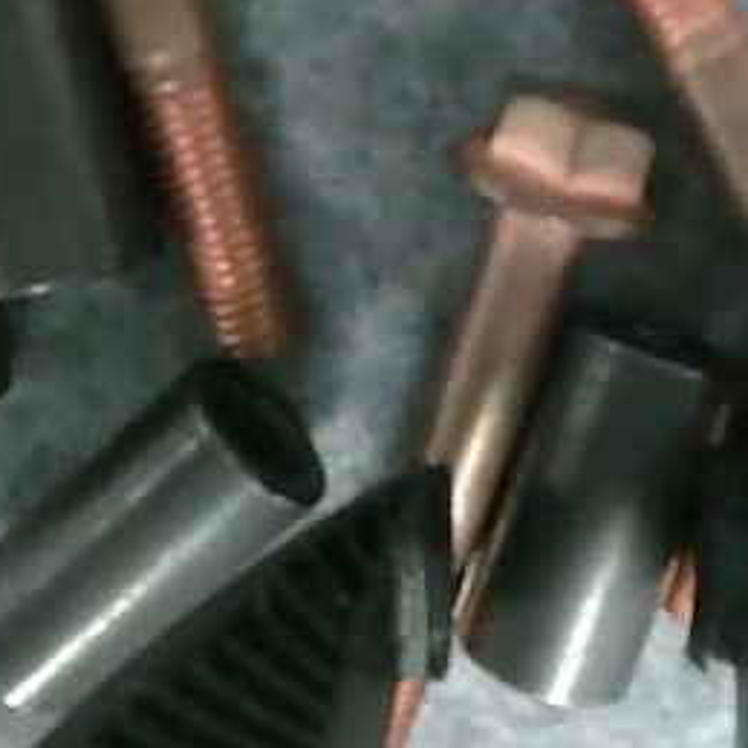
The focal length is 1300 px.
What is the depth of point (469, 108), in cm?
12.3
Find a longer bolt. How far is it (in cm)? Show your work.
Location: (558, 166)
Edge pixels: (419, 454), (593, 105)
Span in the image = sqrt((593 - 419)^2 + (454 - 105)^2) = 390 px
True span ≈ 3.7 cm
Distance from the camera = focal length * true span / span in the image = 1300 * 3.7 / 390 = 12.3 cm
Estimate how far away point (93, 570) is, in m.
0.12
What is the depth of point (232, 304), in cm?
12.2
